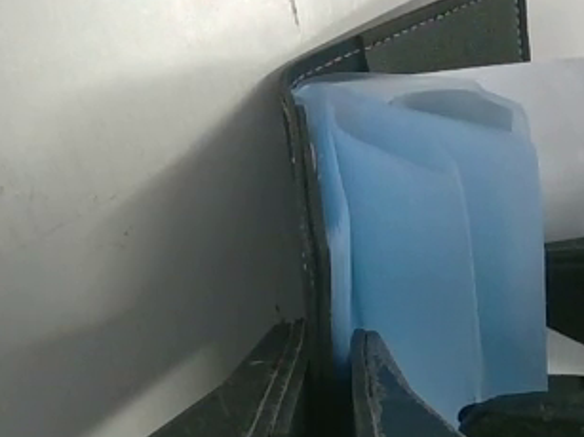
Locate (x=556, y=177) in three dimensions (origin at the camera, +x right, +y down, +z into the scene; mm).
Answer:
(68, -10, 186)

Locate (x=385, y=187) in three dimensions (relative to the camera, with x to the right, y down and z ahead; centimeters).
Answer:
(1.8, -0.6, 14.5)

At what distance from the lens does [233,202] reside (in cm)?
16.8

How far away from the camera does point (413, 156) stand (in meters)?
0.151

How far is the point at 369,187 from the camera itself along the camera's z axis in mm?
144

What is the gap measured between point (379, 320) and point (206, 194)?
4.8 cm

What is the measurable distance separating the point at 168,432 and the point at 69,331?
0.060 meters

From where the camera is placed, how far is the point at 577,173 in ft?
0.604

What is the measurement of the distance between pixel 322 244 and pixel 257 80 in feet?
0.175

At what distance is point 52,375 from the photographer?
0.466 ft

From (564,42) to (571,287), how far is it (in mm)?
136

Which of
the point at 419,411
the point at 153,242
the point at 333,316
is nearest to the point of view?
the point at 419,411

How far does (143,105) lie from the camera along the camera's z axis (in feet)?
0.480

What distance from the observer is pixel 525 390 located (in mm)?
149

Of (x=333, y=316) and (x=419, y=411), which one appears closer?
(x=419, y=411)

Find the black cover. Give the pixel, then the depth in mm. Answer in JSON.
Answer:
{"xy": [425, 29], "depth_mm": 191}

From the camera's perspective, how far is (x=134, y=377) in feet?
0.515

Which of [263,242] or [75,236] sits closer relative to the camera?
[75,236]

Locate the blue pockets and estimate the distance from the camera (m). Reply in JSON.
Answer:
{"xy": [434, 251], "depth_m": 0.147}
